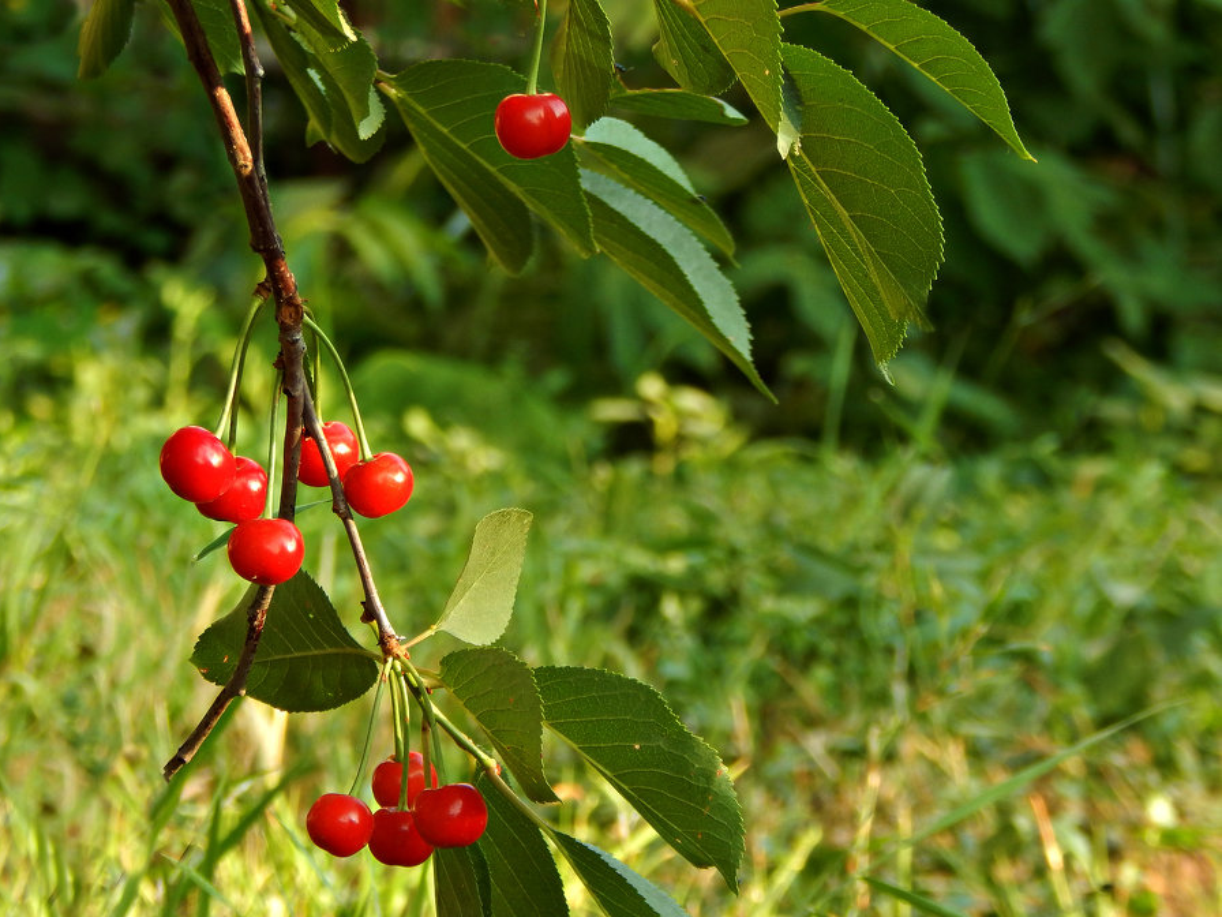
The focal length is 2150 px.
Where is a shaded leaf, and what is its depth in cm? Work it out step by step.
Position in the image: (865, 199)
Endpoints: (818, 55), (898, 348)
Size in the image = sqrt((898 - 818)^2 + (348 - 55)^2) = 304 px
Actual size: about 7.0 cm
Distance = focal length * actual size / size in the image = 2150 * 7.0 / 304 = 49.5 cm
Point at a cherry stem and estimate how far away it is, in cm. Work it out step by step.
Position in the image: (345, 388)
Endpoints: (308, 315), (366, 457)
Size in the image = sqrt((366 - 308)^2 + (457 - 315)^2) = 153 px
Actual size: about 3.8 cm
Distance = focal length * actual size / size in the image = 2150 * 3.8 / 153 = 53.4 cm
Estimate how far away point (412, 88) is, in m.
0.531
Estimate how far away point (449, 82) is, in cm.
52.9
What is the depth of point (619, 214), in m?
0.550
